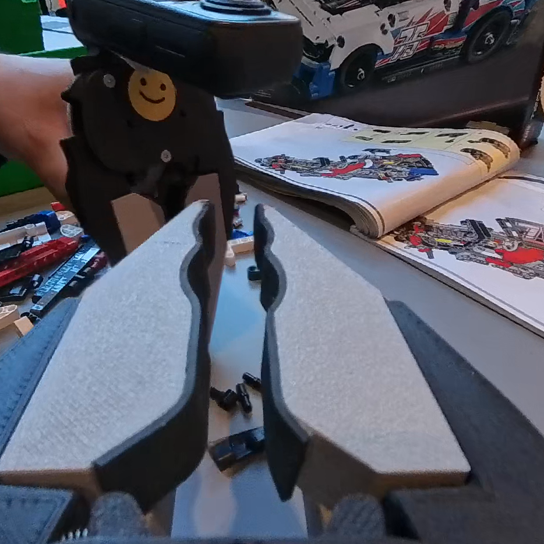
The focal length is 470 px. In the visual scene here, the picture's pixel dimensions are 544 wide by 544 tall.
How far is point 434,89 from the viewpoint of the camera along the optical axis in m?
0.522

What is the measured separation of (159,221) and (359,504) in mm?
187

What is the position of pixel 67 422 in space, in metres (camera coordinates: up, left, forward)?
(-0.022, 0.031, 0.069)

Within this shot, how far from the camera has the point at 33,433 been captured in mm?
67

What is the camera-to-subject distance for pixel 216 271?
0.868 ft

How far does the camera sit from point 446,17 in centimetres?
48.2

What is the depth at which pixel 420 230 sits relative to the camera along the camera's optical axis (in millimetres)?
375

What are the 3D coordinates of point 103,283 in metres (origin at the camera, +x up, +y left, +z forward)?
(-0.002, 0.036, 0.097)

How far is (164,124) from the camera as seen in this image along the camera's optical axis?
0.219m

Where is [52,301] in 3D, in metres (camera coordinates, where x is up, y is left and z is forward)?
(-0.019, 0.152, 0.311)

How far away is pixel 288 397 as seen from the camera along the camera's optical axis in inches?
3.00

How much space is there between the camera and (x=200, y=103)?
23.1 cm

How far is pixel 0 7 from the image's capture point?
1.945ft

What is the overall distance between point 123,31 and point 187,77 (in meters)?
0.041
